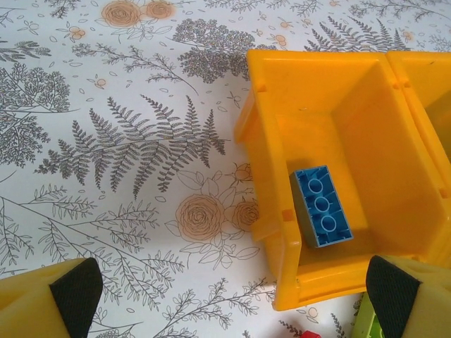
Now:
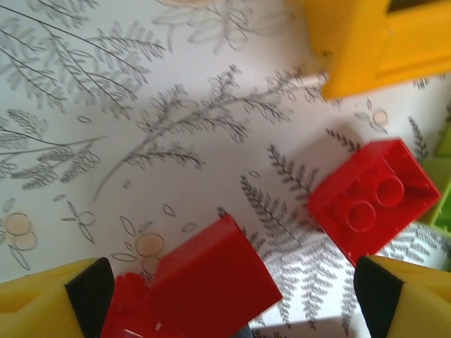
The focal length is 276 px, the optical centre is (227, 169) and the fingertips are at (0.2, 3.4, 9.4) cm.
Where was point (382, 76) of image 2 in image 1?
[302, 300]
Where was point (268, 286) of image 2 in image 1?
out of view
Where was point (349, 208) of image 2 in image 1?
out of view
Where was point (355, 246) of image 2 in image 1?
out of view
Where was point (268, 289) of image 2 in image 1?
out of view
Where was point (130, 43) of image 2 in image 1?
[165, 262]
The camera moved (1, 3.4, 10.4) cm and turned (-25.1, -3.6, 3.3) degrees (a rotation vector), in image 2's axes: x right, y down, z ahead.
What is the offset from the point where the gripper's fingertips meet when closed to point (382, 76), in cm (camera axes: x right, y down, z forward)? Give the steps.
Same point in image 1: (302, 300)
Lens distortion: small
With the camera's turn undone = (302, 300) rotated by (25.1, 3.6, -3.3) degrees = (317, 167)
Parallax in y = 167 - 76 = 91 px
Pixels from centre = 167 - 169 = -2 px
Depth = (focal length * move down - pixels from centre * move ahead) / parallax = (276 * 3.4 - (-2) * 10.4) / 91 = (938.4 - (-20.8)) / 91 = 959.2 / 91 = 10.5 cm
Right of the camera = (x - centre x) * depth / focal length = (382 - 227) * 10.5 / 276 = 5.9 cm
Down from the camera = (y - centre y) * depth / focal length = (76 - 169) * 10.5 / 276 = -3.5 cm
From the fingertips = (right, down, depth) - fingertips = (5.9, -3.5, 10.5) - (0.2, 3.4, 9.4) = (5.7, -6.9, 1.1) cm
If I closed now, would that point be between the fingertips? no
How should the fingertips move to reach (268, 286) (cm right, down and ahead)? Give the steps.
Same point in image 1: out of view, so can't triangulate
Estimated depth: about 10.0 cm
Right of the camera = (x - centre x) * depth / focal length = (268 - 227) * 10.0 / 276 = 1.5 cm
Down from the camera = (y - centre y) * depth / focal length = (286 - 169) * 10.0 / 276 = 4.2 cm
From the fingertips = (right, down, depth) - fingertips = (1.5, 4.2, 10.0) - (0.2, 3.4, 9.4) = (1.3, 0.8, 0.6) cm
If I closed now, would that point be between the fingertips? maybe
